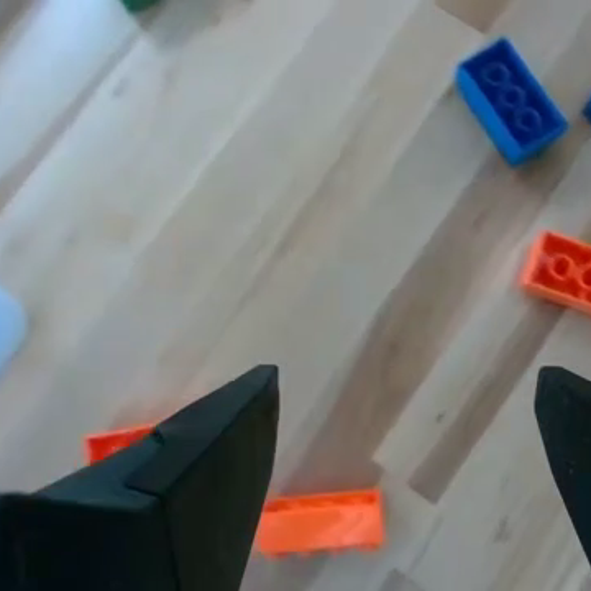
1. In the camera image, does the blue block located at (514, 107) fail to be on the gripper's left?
yes
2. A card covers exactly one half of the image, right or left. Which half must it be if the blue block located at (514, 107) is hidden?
right
